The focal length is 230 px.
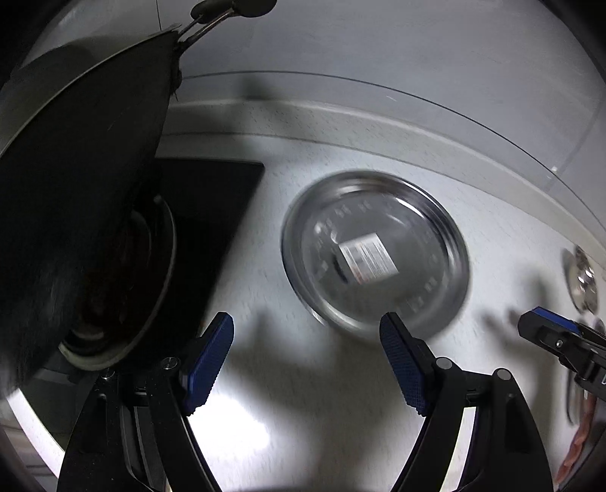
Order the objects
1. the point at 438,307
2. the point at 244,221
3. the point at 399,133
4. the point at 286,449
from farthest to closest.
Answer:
the point at 399,133, the point at 244,221, the point at 438,307, the point at 286,449

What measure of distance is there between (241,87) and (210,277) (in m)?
0.297

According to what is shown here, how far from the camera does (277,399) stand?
172mm

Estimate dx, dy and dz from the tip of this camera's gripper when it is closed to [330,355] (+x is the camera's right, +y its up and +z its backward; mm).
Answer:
(24, -54, -63)

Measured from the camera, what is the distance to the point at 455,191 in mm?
313

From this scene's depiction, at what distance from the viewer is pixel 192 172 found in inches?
10.85

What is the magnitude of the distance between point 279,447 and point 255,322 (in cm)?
11.8

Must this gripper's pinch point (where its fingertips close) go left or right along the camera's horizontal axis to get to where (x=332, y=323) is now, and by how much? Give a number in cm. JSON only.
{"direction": "right", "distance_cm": 2.6}

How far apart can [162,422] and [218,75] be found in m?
0.415

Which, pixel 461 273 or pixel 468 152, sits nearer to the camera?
pixel 461 273

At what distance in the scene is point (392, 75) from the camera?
0.234 metres

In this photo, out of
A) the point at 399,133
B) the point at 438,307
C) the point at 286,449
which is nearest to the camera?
the point at 286,449

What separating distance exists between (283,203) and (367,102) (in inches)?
7.99

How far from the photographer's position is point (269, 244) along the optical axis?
0.240 meters

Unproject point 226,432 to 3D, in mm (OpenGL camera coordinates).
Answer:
(-65, -150, -150)

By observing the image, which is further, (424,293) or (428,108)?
(428,108)

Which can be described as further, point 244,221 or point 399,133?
point 399,133

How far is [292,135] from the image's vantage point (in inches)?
13.55

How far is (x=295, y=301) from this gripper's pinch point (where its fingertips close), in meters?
0.086

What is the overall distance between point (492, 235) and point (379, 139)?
0.232m

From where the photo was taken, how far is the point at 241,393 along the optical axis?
170mm

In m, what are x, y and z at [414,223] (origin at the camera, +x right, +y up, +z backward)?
(0.131, 0.038, -0.255)

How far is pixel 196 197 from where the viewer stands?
256 mm

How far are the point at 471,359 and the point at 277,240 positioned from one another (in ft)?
0.843

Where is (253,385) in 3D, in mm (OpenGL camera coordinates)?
(-42, -111, -175)

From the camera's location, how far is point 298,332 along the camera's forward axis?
0.661 ft

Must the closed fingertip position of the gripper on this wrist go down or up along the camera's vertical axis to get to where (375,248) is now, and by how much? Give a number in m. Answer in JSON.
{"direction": "up", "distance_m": 0.042}
